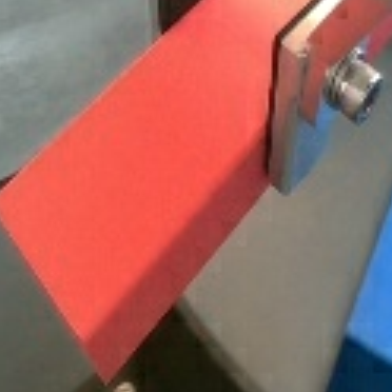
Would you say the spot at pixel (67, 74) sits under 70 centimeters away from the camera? Yes.
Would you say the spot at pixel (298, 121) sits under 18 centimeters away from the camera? Yes.
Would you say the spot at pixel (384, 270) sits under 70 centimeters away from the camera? Yes.
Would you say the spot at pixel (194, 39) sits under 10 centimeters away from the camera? No.
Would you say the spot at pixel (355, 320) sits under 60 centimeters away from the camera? Yes.
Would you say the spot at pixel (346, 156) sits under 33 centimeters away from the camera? No.
